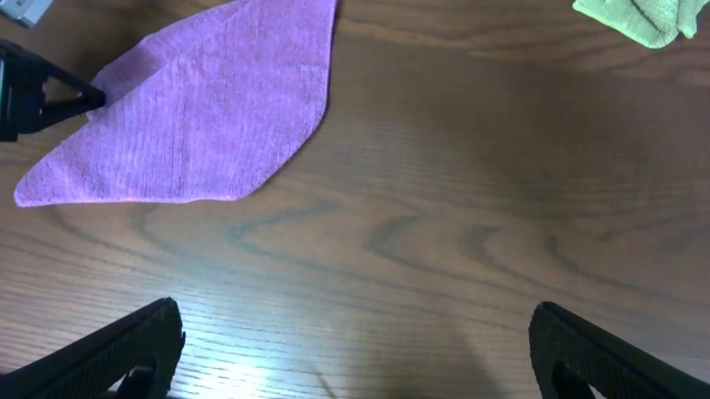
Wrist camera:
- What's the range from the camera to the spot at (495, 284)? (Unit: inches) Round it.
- The camera is 14 in from the spot at (495, 284).
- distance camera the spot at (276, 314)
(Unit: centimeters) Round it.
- It's about 34 cm away.
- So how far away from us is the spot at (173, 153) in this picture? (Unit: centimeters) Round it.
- Estimated at 36 cm.
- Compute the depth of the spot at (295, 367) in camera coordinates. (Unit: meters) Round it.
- Roughly 0.33 m from the viewpoint.
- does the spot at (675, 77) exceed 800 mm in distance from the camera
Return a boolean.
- false
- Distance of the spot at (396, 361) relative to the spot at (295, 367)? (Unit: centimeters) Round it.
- Estimated: 9 cm.
